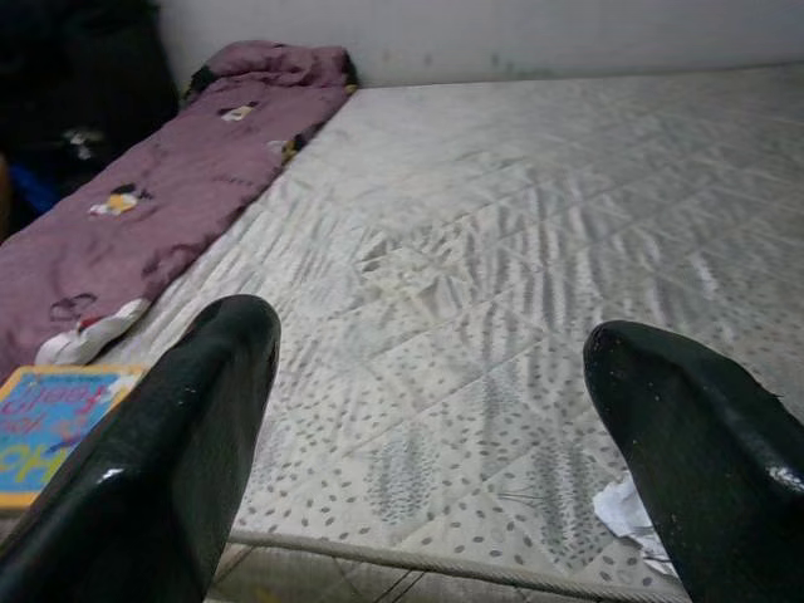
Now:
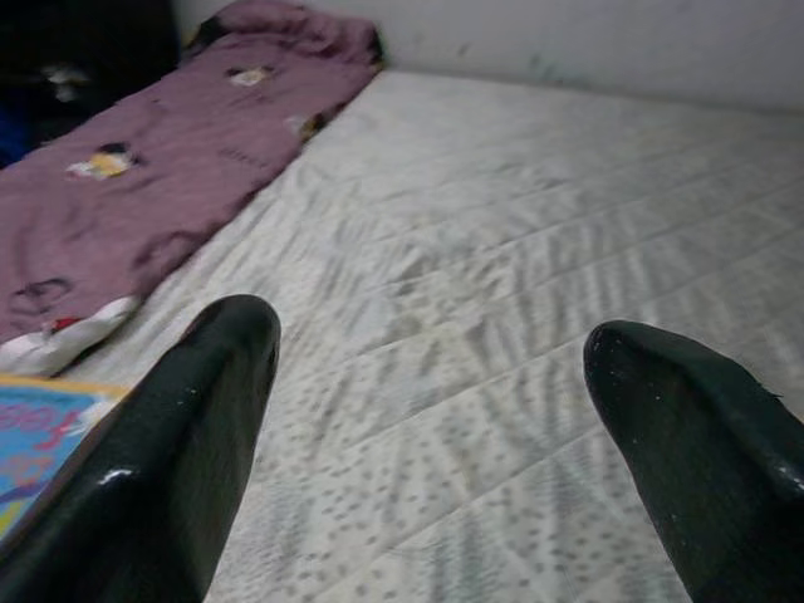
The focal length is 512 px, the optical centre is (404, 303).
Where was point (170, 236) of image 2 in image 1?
[171, 249]
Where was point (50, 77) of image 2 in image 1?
[71, 140]
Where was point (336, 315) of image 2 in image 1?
[310, 293]
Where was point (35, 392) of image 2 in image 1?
[73, 375]
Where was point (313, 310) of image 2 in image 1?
[292, 292]
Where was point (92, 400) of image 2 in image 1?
[116, 376]
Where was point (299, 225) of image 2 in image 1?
[282, 228]
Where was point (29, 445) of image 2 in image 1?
[69, 412]
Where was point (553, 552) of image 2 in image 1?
[479, 442]
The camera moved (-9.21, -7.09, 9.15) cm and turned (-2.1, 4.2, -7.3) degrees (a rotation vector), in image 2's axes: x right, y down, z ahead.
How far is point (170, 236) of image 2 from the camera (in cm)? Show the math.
In image 1: (171, 249)
Lens distortion: small
With the camera's turn undone = (171, 249) rotated by (2.1, -4.2, 7.3) degrees = (133, 195)
Disparity in y = 195 - 236 = -41 px
Pixels from centre = 195 - 303 = -108 px
Depth = (focal length * move down - pixels from centre * move ahead) / disparity = (512 * (-7.09) - (-108) * 9.15) / (-41) = (-3630.08 - (-988.2)) / (-41) = -2641.88 / (-41) = 64.4 cm
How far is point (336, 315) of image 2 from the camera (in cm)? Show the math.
In image 1: (310, 293)
Lens distortion: small
With the camera's turn undone = (310, 293) rotated by (2.1, -4.2, 7.3) degrees = (274, 259)
Disparity in x = 274 - 336 = -62 px
Pixels from centre = 274 - 404 = -130 px
Depth = (focal length * move right - pixels from centre * move ahead) / disparity = (512 * (-9.21) - (-130) * 9.15) / (-62) = (-4715.52 - (-1189.5)) / (-62) = -3526.02 / (-62) = 56.9 cm
